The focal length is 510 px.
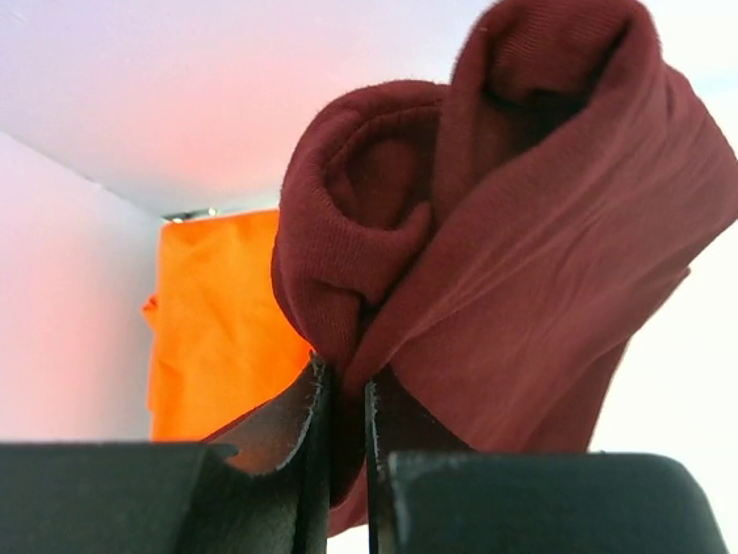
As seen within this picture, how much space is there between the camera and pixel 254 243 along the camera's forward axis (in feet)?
1.339

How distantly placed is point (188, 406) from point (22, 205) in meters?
0.195

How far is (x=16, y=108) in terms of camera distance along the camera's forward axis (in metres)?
0.356

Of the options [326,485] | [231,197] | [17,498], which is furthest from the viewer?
[231,197]

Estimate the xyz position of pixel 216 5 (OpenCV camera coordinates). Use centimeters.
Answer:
(-8.2, -14.6, 27.9)

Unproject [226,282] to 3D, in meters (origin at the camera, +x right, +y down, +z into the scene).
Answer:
(-0.113, 0.005, 0.408)

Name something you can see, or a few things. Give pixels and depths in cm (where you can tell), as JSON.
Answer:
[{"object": "maroon t-shirt", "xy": [528, 263]}, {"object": "orange t-shirt", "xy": [217, 330], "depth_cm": 40.1}]

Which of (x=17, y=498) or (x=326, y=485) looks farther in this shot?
(x=326, y=485)

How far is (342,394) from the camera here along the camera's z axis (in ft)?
0.388

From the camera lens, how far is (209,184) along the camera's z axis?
454mm

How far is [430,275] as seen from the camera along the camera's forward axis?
0.115 metres

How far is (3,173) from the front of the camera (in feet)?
1.228

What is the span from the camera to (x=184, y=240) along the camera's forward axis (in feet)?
1.429

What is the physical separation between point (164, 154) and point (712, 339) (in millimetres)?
406

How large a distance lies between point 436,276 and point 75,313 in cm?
38.9

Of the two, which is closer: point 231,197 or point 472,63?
point 472,63

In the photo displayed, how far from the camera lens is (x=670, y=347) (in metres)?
0.301
